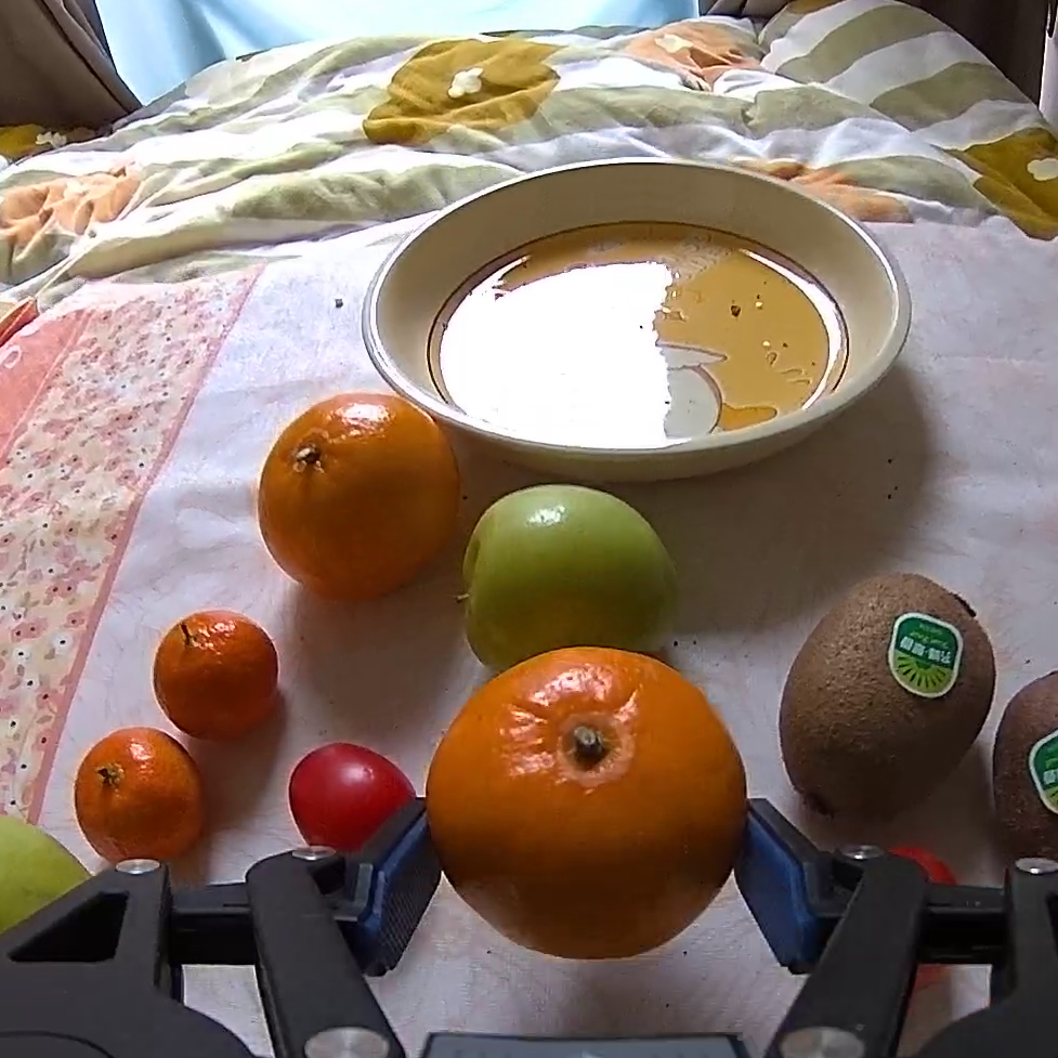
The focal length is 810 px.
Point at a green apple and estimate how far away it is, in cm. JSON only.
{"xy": [560, 565], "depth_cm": 18.8}
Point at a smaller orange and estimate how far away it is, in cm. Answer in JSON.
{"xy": [218, 664], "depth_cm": 20.2}
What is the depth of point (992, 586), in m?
0.225
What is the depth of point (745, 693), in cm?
21.4
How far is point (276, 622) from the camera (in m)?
0.241
